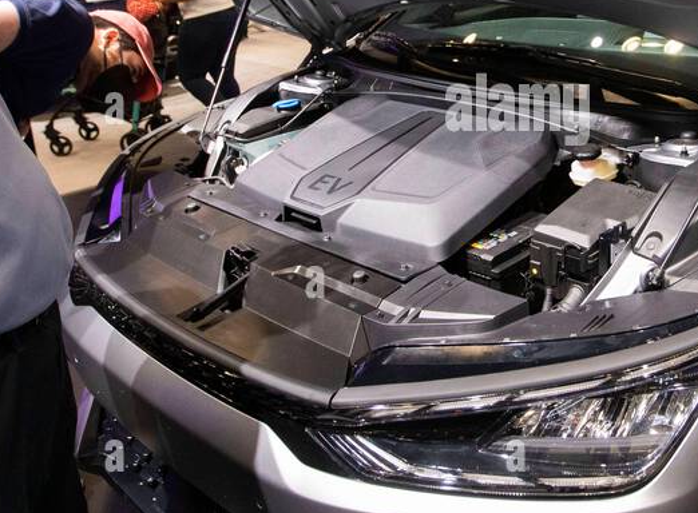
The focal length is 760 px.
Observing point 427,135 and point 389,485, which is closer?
point 389,485

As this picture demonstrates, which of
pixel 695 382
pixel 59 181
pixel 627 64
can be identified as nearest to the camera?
pixel 695 382

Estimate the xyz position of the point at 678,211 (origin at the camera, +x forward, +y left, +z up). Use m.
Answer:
(1.53, -0.70, 0.09)

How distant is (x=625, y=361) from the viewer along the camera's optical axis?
1233 millimetres

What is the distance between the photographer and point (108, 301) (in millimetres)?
1865

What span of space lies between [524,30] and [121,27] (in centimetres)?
120

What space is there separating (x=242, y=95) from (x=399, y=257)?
124 cm

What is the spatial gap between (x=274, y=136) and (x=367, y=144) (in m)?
0.46

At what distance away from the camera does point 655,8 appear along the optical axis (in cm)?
184

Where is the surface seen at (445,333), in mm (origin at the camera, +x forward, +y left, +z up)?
(1435, -188, -139)

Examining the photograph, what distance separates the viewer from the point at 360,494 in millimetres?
1313

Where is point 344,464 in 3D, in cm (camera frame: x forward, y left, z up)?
(135, -1, -34)

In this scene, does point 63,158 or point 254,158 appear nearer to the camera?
point 254,158

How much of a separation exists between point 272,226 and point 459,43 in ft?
3.12

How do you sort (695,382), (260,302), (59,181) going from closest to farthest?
(695,382)
(260,302)
(59,181)

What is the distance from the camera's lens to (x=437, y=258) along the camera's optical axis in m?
1.70

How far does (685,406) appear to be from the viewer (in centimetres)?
122

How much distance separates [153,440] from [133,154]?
1.09 metres

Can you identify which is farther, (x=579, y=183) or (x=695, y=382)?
(x=579, y=183)

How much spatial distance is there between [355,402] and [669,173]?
0.94 metres

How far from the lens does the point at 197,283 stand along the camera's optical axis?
1.79 metres

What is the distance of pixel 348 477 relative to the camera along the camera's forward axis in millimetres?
1338

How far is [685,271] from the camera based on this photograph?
4.70 ft
